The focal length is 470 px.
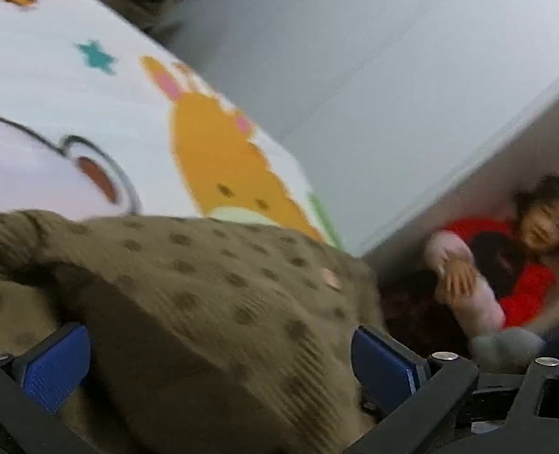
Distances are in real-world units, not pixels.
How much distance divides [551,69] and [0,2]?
97.9 centimetres

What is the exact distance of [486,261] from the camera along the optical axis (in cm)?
109.3

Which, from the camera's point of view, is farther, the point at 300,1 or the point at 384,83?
the point at 300,1

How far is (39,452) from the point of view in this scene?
0.199 ft

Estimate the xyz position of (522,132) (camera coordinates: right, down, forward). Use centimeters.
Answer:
(51.3, -19.0, 88.4)

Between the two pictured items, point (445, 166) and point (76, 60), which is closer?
point (76, 60)

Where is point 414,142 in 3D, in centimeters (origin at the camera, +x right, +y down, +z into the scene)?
(30.0, -18.3, 100.5)

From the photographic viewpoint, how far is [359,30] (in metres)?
1.159

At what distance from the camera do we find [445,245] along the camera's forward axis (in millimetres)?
1036

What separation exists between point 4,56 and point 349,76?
96.9 cm

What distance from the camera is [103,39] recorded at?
0.432m

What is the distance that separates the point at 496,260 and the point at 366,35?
0.656m

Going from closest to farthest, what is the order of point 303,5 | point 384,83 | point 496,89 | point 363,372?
1. point 363,372
2. point 496,89
3. point 384,83
4. point 303,5

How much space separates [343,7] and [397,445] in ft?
4.313

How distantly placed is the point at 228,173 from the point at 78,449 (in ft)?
1.405

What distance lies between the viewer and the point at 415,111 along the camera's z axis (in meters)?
1.020

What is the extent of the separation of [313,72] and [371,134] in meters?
0.272

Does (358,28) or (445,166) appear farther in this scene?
(358,28)

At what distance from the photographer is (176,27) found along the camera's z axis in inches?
65.01

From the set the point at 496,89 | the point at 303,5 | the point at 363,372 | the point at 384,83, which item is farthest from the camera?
the point at 303,5

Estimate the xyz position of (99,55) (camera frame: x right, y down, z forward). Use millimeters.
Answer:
(-171, -167, 412)

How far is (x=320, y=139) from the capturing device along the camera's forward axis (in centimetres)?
115.5

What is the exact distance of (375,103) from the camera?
108.7 centimetres
